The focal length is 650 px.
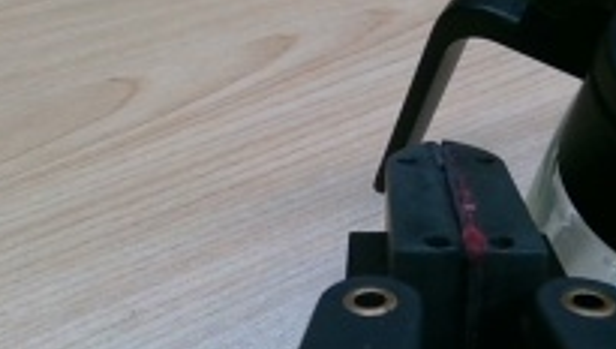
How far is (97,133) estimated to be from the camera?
0.178 m

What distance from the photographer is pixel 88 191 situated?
16.5cm

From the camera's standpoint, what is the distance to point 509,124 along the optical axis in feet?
0.610

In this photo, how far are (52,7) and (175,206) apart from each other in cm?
9.1

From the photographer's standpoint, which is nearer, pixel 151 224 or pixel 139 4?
pixel 151 224

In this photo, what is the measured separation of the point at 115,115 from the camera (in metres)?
0.182

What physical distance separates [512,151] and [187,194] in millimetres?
88

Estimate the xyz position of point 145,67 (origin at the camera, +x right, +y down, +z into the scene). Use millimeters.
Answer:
(-47, -31, 195)

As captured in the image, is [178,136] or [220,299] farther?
[178,136]

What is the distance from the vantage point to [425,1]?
0.225 metres

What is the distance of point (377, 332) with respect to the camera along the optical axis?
6.7cm

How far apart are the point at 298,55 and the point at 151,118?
4.9 cm

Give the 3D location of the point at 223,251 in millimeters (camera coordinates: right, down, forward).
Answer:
(-19, 18, 155)

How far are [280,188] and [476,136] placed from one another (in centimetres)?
5.8

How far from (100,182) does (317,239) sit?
0.183 ft

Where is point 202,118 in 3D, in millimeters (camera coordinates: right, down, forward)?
(-28, -15, 183)

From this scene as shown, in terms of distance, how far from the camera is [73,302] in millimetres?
146

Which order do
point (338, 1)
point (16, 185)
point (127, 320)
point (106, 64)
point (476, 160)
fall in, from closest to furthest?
point (476, 160), point (127, 320), point (16, 185), point (106, 64), point (338, 1)

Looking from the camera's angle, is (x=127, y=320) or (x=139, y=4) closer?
(x=127, y=320)

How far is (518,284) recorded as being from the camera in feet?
0.256

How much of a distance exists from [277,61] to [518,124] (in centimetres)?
7.5

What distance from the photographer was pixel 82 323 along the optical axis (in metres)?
0.142

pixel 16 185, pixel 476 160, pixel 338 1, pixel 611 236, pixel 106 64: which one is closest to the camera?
pixel 611 236
